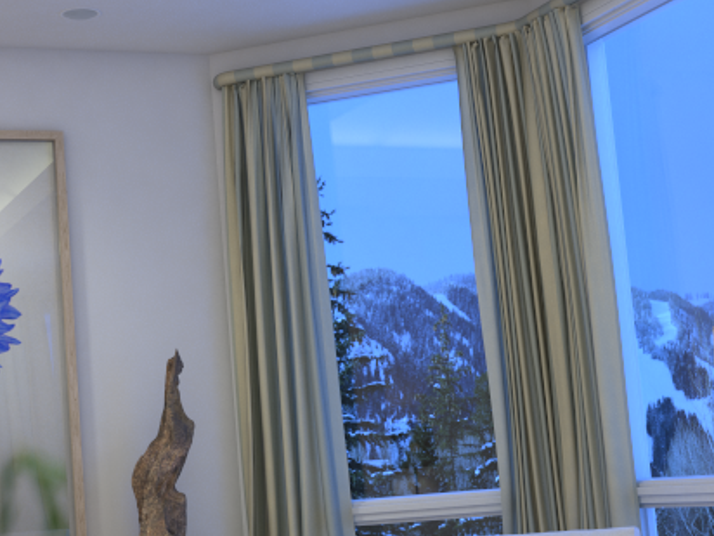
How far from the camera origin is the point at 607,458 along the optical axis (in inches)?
190

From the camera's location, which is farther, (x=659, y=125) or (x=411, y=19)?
(x=411, y=19)

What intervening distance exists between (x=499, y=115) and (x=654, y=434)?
48.4 inches

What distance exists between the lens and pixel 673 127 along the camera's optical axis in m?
4.71

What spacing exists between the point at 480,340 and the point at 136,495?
1.29m

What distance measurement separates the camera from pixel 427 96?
5503mm

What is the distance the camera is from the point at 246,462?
5482mm

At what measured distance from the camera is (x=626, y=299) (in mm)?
4962

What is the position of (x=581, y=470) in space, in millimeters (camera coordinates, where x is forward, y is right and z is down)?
(4970, 727, 656)

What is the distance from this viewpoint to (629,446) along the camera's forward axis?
4818 mm

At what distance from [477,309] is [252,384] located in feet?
2.82

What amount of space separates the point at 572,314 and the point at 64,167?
185 cm

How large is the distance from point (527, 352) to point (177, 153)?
1.48 meters

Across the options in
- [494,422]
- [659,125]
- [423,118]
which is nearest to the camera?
[659,125]

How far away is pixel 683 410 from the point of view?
4.69m

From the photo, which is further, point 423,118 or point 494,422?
point 423,118

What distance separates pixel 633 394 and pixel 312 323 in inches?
45.8

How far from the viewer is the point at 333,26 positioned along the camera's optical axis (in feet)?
18.0

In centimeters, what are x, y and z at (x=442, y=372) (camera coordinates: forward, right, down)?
(539, 30, 36)

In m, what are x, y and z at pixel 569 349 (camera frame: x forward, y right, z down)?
(5.07, 0.70, 0.27)

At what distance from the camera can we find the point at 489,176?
527 cm

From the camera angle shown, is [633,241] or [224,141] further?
[224,141]

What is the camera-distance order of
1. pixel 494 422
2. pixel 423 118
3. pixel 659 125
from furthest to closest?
pixel 423 118 → pixel 494 422 → pixel 659 125
